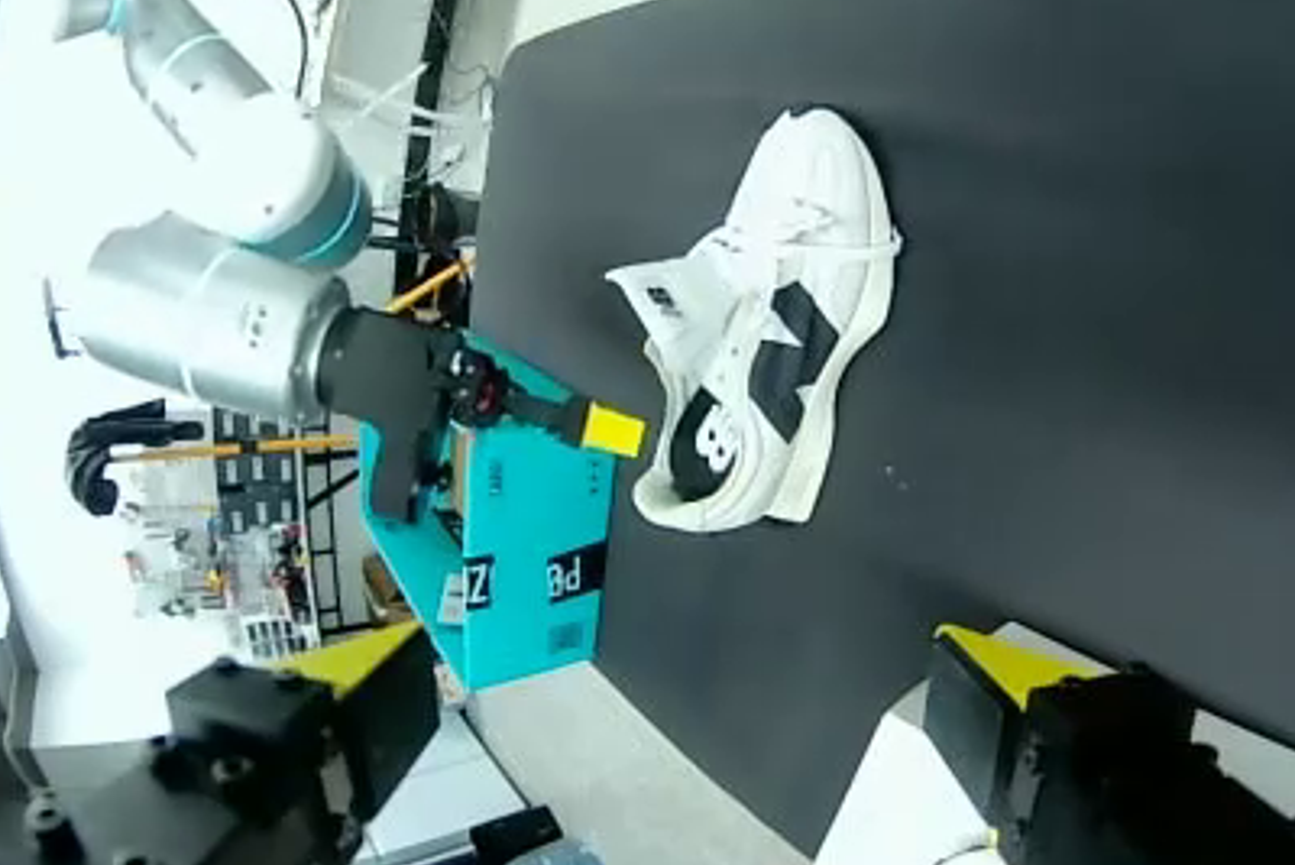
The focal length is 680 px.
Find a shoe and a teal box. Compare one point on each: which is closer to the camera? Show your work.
Shoe: at (755, 319), depth ≈ 40.2 cm
Teal box: at (503, 600), depth ≈ 62.3 cm
Comparison: 40.2 < 62.3
Closer to the camera: shoe
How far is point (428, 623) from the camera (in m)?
0.72
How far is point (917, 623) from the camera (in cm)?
41.2
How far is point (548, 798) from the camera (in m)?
2.63
